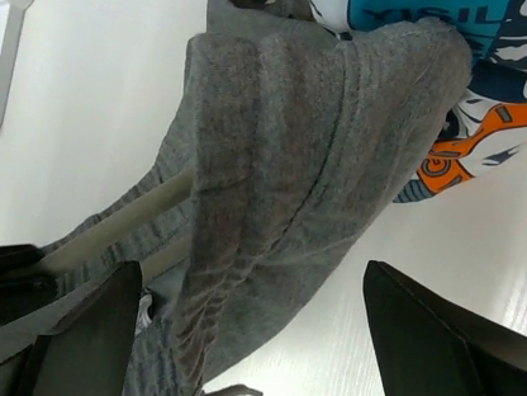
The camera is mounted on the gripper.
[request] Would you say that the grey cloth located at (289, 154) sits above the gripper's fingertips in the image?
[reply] yes
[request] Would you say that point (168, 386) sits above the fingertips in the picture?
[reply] no
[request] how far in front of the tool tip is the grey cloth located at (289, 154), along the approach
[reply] 2.7 centimetres
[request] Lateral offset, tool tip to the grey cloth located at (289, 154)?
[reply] right: 1.2 centimetres
